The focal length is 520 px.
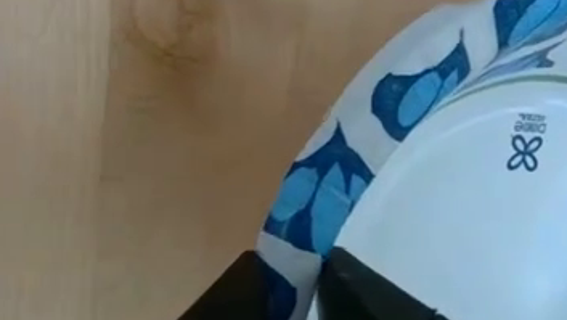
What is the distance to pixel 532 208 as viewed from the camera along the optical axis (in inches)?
6.31

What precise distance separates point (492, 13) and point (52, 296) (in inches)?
4.48

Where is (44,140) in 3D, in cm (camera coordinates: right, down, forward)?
(-5.5, -0.4, 11.5)

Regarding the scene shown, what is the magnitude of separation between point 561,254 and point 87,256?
14.0 centimetres

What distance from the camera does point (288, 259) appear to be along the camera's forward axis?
0.093 metres

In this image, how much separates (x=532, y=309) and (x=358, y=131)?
0.350ft

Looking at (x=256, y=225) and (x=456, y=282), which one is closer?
(x=256, y=225)

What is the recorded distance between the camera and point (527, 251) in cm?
16.3

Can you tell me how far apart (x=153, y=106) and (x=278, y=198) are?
1.77 inches

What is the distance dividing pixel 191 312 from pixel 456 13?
69 mm

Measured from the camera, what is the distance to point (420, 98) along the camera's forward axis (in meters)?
0.097

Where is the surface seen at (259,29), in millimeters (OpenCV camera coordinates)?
(-6, -31, 126)

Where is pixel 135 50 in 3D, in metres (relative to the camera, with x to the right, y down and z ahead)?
(-0.034, -0.025, 0.118)

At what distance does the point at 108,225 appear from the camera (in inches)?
4.85

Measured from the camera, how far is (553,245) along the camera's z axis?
0.165 metres

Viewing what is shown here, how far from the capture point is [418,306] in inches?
3.11

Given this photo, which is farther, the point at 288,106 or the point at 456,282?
the point at 456,282

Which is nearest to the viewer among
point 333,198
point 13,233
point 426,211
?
point 333,198

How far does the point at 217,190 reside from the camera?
13.0cm

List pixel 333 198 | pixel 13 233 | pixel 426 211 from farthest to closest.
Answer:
pixel 426 211, pixel 13 233, pixel 333 198

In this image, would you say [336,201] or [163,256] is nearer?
[336,201]

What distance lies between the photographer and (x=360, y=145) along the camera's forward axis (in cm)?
9.6

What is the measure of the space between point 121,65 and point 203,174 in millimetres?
33
